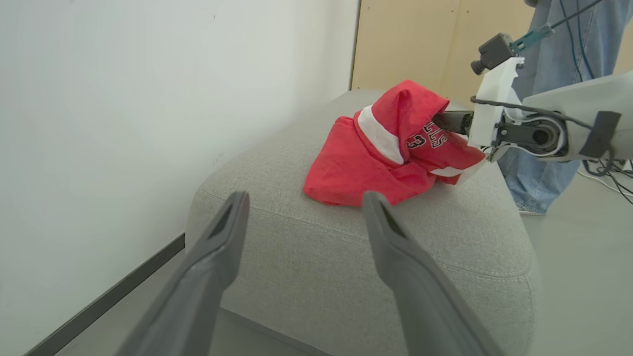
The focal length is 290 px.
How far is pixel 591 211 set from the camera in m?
1.189

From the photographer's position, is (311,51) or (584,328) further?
(311,51)

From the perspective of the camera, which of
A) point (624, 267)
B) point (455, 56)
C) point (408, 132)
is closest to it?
point (408, 132)

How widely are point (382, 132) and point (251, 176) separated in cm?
24.9

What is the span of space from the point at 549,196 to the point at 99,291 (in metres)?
1.438

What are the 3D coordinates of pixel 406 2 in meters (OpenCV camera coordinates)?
(0.557, -1.088, 1.754)

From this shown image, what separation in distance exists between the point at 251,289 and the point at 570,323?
2.571ft

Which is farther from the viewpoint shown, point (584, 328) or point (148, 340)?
point (584, 328)

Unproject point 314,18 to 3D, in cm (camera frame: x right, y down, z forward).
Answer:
(-0.7, -74.6, 133.2)

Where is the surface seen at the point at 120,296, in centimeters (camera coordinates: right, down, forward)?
(-49.3, 29.8, 69.6)

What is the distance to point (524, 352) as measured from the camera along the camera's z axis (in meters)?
0.373

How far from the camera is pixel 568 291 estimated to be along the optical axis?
0.774 m

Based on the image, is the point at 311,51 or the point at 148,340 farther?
the point at 311,51

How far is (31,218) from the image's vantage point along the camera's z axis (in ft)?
1.606

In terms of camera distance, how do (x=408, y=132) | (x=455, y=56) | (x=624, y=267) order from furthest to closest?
(x=455, y=56), (x=624, y=267), (x=408, y=132)

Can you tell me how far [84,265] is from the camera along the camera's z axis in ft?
1.977

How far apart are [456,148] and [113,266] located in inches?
30.62

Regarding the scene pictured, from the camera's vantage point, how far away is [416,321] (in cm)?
7.0

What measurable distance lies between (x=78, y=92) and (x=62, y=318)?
479mm

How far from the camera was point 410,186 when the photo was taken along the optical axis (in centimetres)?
41.1

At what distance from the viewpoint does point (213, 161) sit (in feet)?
3.017

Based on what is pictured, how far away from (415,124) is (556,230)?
104.6cm

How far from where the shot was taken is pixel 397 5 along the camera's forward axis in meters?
1.773
